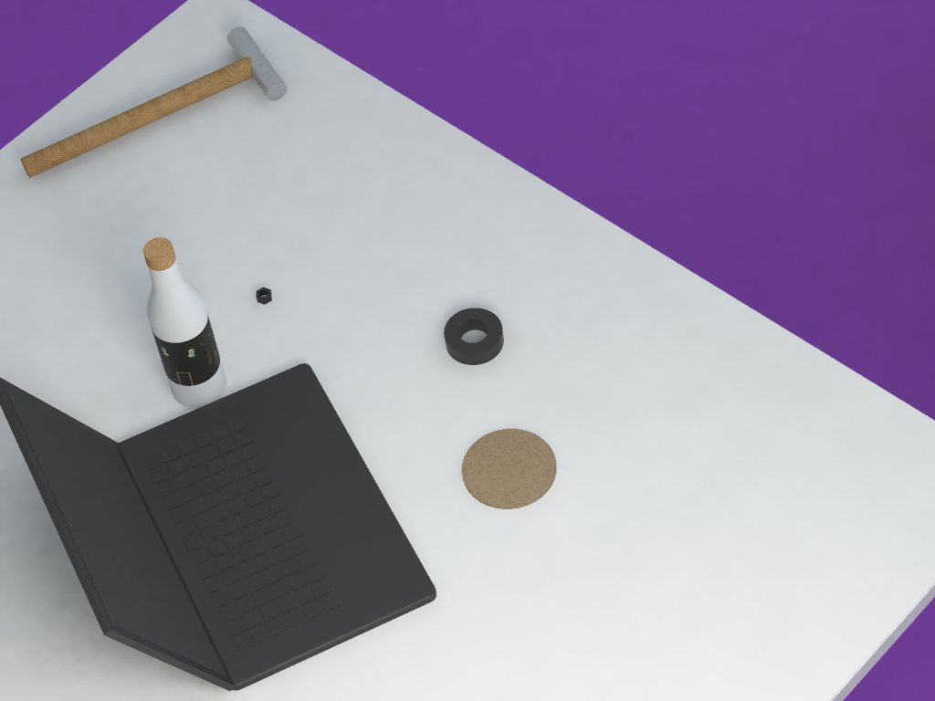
A string stretched from pixel (363,351) to the coaster located at (509,468) would measure 0.7 ft.
From where the picture was taken, pixel (22,122) is about 13.2 ft away.
Of pixel (288,608) and the hammer located at (166,104), the camera is farther from the hammer located at (166,104).
